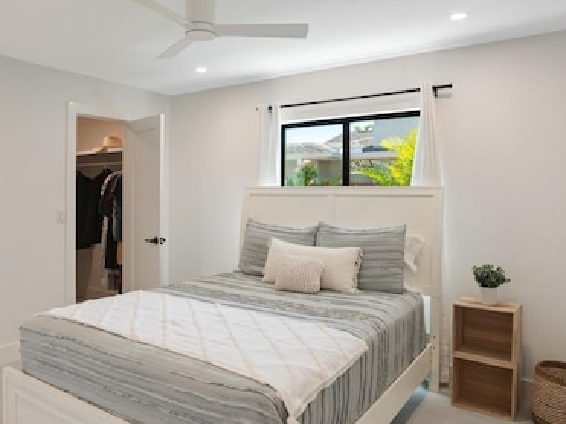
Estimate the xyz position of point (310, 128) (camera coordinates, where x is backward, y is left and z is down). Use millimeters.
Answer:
(-4302, -243, -790)

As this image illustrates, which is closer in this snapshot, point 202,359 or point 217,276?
point 202,359

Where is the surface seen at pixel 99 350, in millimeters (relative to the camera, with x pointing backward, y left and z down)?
(-1953, 813, 609)

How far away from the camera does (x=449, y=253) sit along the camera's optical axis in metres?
3.56

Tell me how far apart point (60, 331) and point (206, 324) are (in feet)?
2.34

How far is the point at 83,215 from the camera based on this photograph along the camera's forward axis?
5331mm

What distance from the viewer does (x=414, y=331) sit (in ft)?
10.1

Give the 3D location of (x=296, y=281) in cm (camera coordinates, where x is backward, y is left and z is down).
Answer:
(-316, -8, 48)

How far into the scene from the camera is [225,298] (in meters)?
2.94

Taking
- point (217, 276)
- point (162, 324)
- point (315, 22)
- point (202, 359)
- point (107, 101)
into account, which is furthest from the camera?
point (107, 101)

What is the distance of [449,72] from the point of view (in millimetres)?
3550

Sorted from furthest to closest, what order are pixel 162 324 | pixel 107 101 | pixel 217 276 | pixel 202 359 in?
pixel 107 101 → pixel 217 276 → pixel 162 324 → pixel 202 359

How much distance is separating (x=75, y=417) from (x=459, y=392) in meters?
2.49

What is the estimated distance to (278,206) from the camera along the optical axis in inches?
164

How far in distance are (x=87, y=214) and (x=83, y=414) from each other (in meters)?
3.80

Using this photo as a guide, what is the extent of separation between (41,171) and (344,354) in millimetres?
3144

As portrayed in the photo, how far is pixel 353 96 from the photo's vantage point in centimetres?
393

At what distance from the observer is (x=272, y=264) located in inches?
136

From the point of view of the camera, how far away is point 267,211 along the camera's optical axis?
4.22 m

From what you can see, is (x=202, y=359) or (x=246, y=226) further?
(x=246, y=226)

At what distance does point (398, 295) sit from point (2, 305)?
312cm

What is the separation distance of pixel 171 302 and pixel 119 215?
270 cm

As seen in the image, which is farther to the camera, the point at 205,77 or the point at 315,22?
the point at 205,77
